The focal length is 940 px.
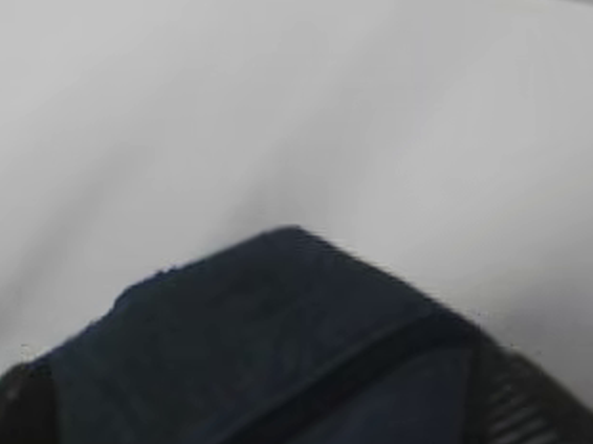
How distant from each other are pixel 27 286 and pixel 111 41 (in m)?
0.198

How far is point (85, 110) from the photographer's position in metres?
0.648

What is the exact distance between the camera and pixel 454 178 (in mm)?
466

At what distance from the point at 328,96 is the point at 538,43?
0.394ft

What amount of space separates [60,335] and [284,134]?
0.572 feet

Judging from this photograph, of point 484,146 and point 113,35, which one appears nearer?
point 484,146

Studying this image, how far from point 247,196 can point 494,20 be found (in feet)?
0.541

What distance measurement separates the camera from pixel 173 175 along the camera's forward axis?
569mm

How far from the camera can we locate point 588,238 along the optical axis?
414 millimetres

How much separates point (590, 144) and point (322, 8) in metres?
0.209

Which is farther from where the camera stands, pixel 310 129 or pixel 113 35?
pixel 113 35

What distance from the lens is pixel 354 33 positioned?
0.556 m

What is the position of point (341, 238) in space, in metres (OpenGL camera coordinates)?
(0.023, -0.008, -0.481)

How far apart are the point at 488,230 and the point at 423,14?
0.156 m

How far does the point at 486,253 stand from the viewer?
43.5cm

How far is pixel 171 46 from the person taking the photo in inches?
25.11

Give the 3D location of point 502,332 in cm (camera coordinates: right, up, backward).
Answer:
(8.9, -4.8, -40.9)

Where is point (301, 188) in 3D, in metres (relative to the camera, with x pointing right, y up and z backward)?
(0.003, 0.018, -0.512)

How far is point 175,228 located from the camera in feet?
1.782

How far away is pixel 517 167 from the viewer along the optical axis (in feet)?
1.483
